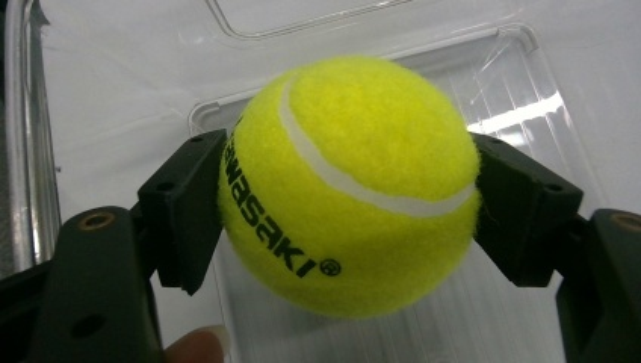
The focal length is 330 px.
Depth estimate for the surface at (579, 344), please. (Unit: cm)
Estimated at 6.5 cm.

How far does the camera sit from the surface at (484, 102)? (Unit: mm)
About 133 mm from the camera.

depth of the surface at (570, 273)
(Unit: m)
Roughly 0.073 m from the viewpoint.

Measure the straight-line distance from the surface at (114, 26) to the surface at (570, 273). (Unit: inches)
They're about 7.7 in apart.

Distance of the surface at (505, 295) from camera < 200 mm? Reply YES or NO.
YES

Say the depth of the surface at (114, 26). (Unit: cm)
Maybe 15.3 cm.

